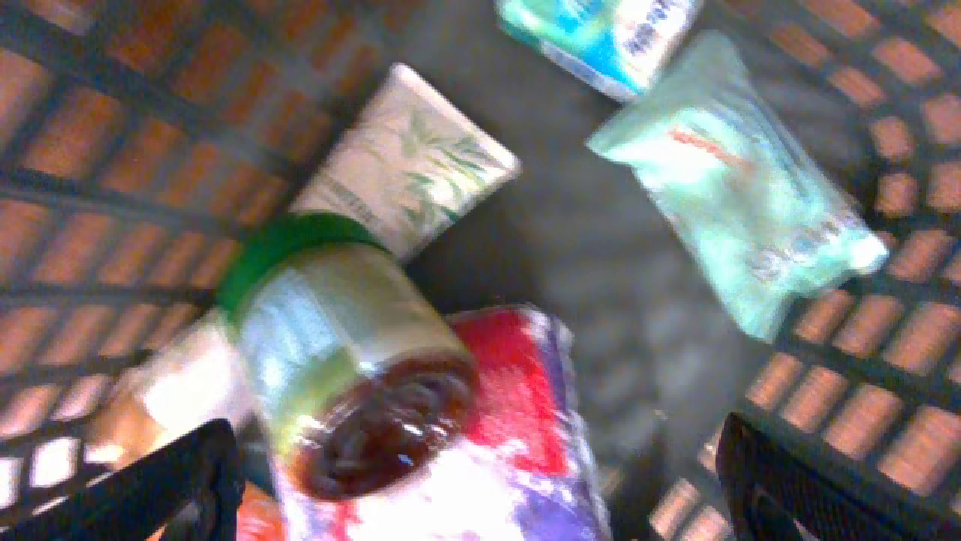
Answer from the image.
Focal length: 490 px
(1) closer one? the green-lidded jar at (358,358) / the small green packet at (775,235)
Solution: The green-lidded jar.
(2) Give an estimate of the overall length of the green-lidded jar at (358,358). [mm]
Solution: 98 millimeters.
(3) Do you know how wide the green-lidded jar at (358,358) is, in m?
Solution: 0.059 meters.
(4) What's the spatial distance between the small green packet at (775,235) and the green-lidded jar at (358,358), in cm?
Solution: 17.1 centimeters.
